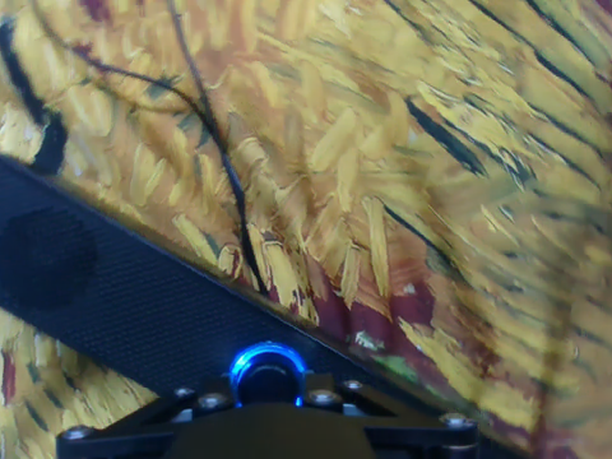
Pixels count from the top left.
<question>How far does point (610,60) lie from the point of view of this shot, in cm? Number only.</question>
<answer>35.1</answer>
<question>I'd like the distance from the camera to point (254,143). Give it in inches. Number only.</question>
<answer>12.5</answer>
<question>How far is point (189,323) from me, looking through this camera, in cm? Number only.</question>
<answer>26.3</answer>
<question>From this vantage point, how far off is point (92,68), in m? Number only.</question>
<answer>0.302</answer>
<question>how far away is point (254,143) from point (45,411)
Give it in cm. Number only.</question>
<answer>18.3</answer>
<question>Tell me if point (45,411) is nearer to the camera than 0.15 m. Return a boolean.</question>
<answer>false</answer>
